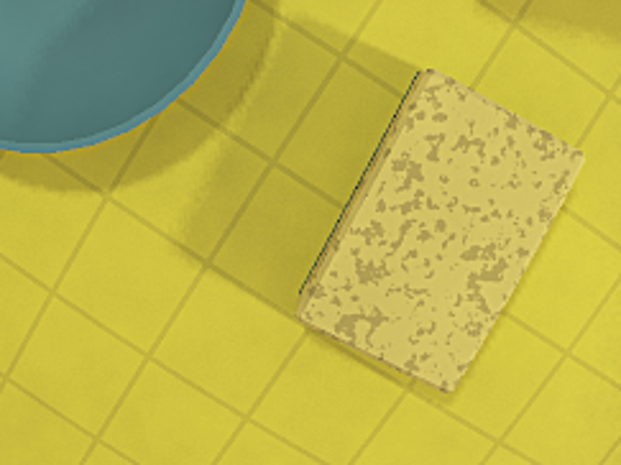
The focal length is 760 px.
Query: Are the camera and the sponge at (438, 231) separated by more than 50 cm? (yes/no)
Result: no
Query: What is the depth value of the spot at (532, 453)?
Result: around 28.4 cm
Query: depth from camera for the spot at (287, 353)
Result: around 27.8 cm
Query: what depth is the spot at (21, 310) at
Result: around 27.9 cm
